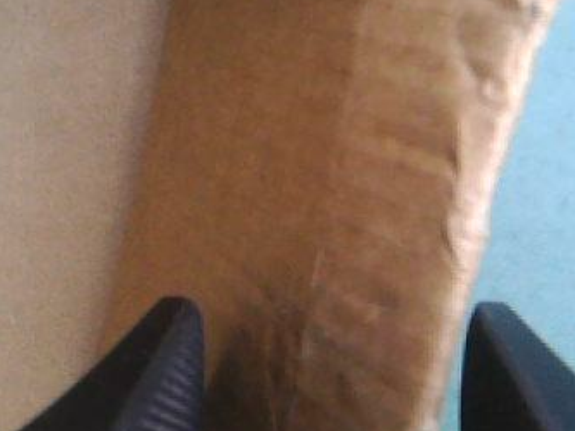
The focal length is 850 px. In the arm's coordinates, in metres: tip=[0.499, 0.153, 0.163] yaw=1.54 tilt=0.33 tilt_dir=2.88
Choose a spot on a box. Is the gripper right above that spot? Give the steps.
Box: pixel (125, 43)
Where the gripper would land: (333, 361)
Gap right in the image ≈ -0.041 m
Gap up in the image ≈ 0.049 m
Image right, in the arm's axes = (cos(yaw), sin(yaw)) = (cos(1.54), sin(1.54)) = (0.031, 1.000)
Image up, in the arm's axes = (-sin(yaw), cos(yaw)) = (-1.000, 0.031)
Move = gap right × image right + gap up × image up = -0.041 × (0.031, 1.000) + 0.049 × (-1.000, 0.031) = (-0.050, -0.039) m
Target = tip + move = (0.499, 0.153) + (-0.050, -0.039) = (0.449, 0.114) m
Distance to move = √((-0.050)² + (-0.039)²) = 0.063 m
Lined up (within 0.02 m)? 0.063 ≥ 0.02, so no
